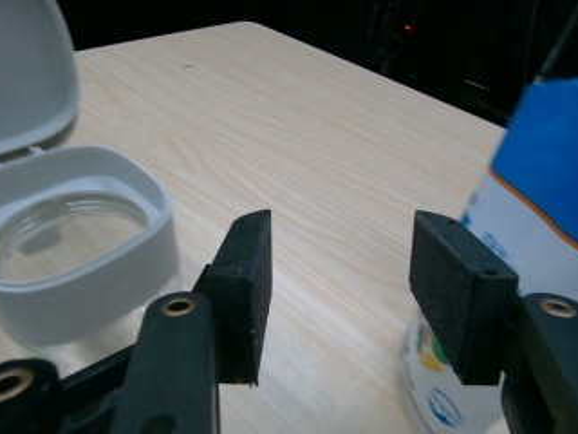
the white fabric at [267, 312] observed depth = not in this picture
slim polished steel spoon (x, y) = slim polished steel spoon not visible
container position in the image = [62, 245]
